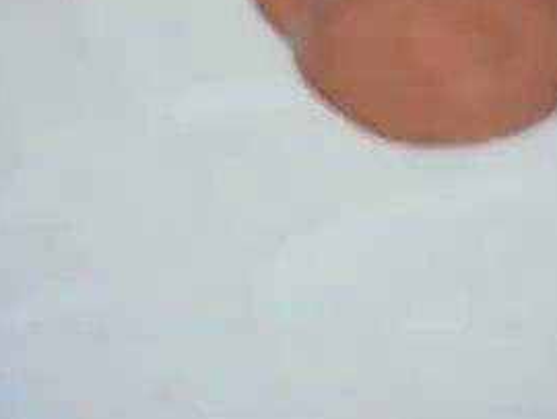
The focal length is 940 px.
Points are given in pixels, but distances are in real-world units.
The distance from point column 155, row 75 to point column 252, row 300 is 0.062 m.
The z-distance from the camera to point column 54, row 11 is 0.235 m.
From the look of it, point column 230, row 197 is 0.239 m from the camera.
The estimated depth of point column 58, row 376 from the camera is 0.212 m.
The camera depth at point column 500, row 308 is 0.257 m.
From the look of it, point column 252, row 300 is 0.234 m from the camera.
